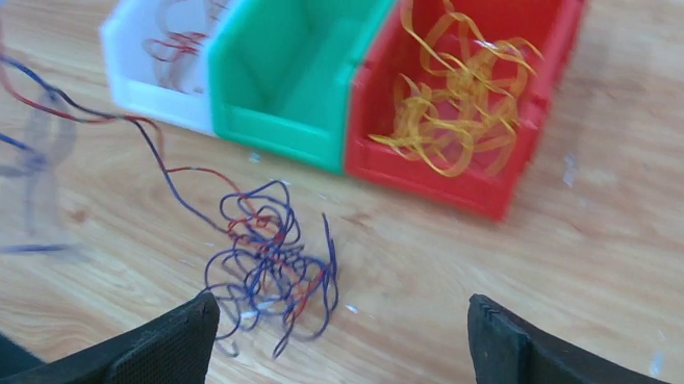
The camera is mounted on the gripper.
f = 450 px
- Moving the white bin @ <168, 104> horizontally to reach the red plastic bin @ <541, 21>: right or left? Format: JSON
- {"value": "right"}
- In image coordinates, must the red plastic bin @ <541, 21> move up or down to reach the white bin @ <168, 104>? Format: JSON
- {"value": "down"}
